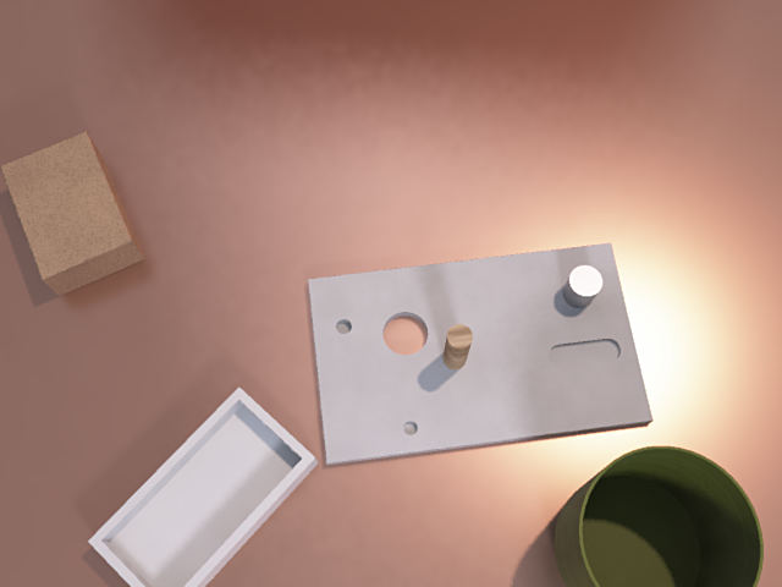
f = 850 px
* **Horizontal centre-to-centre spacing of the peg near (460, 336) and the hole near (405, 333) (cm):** 3.6
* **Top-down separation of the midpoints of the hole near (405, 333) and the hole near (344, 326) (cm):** 4.0
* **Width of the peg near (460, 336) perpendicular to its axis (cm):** 1.5
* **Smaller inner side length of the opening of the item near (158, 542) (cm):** 5.4
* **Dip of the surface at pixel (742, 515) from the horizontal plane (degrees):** 88
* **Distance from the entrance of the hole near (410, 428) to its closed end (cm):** 0.4
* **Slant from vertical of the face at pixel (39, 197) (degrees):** 90
